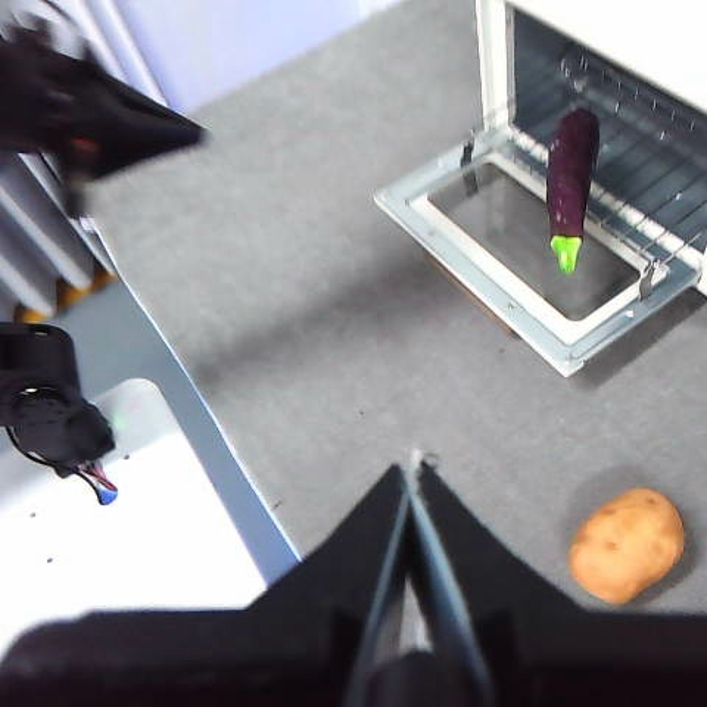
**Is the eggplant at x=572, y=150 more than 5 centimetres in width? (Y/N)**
N

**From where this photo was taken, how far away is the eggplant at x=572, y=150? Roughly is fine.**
59 centimetres from the camera.

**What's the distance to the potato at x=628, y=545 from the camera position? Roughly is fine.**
Depth: 46 centimetres.

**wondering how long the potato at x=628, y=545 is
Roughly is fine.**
Roughly 9 centimetres at its longest.

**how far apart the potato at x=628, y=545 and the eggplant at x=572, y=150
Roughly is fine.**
I'd say 34 centimetres.

